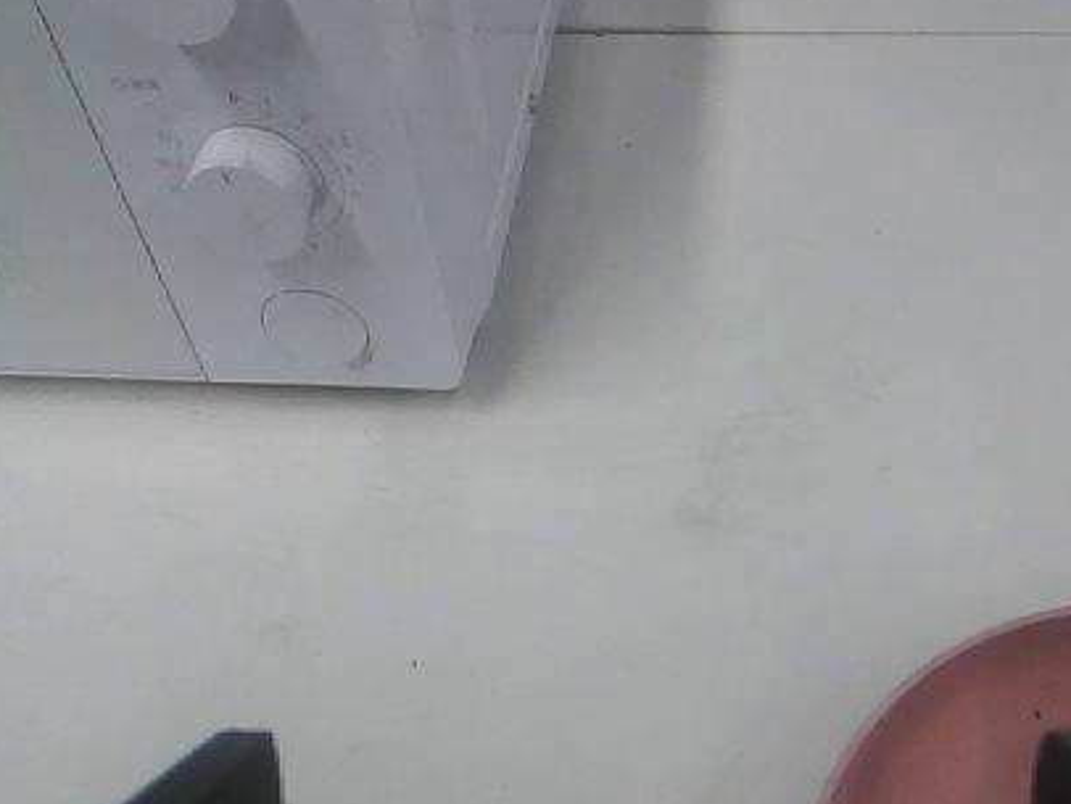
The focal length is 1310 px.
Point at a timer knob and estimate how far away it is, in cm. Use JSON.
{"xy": [251, 188], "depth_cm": 37.4}
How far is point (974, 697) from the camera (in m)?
0.375
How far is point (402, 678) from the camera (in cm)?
40.6
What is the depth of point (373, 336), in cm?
44.1
